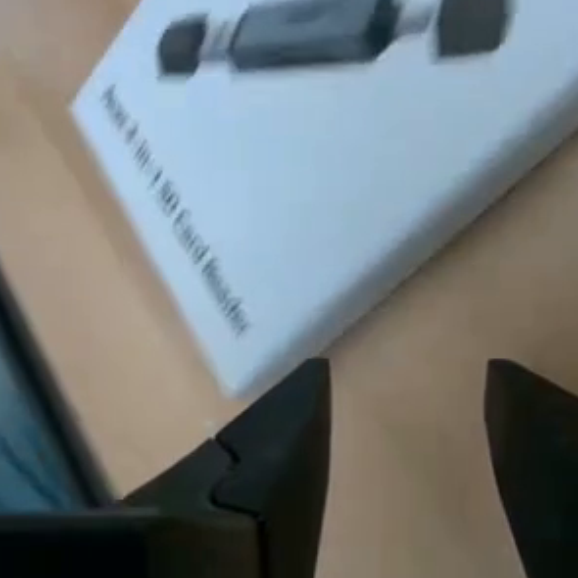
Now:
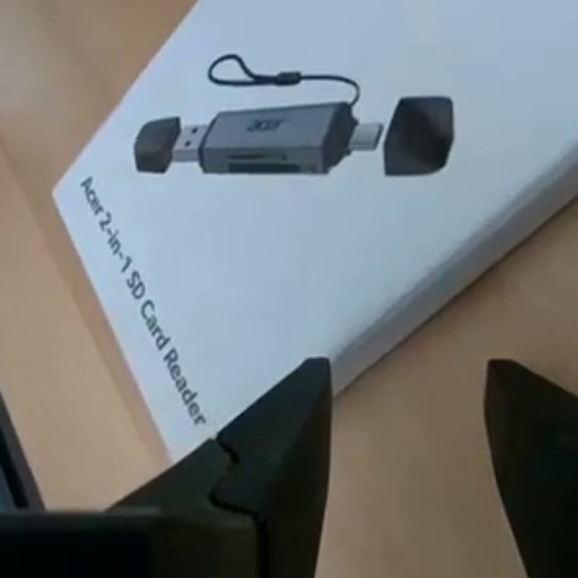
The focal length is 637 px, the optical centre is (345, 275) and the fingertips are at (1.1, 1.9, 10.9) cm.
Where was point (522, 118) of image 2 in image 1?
out of view
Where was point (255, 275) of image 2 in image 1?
[296, 175]
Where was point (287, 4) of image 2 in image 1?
out of view
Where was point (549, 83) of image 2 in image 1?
out of view
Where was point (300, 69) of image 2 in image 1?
out of view
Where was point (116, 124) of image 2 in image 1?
[137, 26]
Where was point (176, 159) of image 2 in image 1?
[204, 60]
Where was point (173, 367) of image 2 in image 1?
[214, 277]
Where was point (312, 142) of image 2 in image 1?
[354, 30]
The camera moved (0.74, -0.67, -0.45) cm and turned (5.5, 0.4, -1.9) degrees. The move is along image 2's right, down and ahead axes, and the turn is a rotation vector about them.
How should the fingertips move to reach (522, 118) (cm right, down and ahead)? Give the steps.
Match in image 1: out of view, so can't triangulate
Estimated depth ≈ 9.4 cm
Right of the camera = (x - centre x) × depth / focal length = (522 - 345) × 9.4 / 637 = 2.6 cm
Down from the camera = (y - centre y) × depth / focal length = (118 - 275) × 9.4 / 637 = -2.3 cm
Offset = (right, down, depth) - fingertips = (2.6, -2.3, 9.4) - (1.1, 1.9, 10.9) = (1.5, -4.2, -1.5) cm
Between the fingers? no
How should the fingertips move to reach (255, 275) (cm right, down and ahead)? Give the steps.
Match in image 1: (296, 175)
Lens distortion: small
With the camera's turn undone = (296, 175) rotated by (-5.5, -0.4, 1.9) degrees = (294, 235)
Shift in y = 235 - 275 = -40 px
Pixels from centre = 235 - 275 = -40 px
Depth = (focal length × move down - pixels from centre × move ahead) / shift = (637 × (-0.67) - (-40) × (-0.45)) / (-40) = (-426.79 - 18) / (-40) = -444.79 / (-40) = 11.1 cm
Right of the camera = (x - centre x) × depth / focal length = (255 - 345) × 11.1 / 637 = -1.6 cm
Down from the camera = (y - centre y) × depth / focal length = (275 - 275) × 11.1 / 637 = 0.0 cm
Offset = (right, down, depth) - fingertips = (-1.6, 0.0, 11.1) - (1.1, 1.9, 10.9) = (-2.7, -1.9, 0.2) cm
Between the fingers? maybe
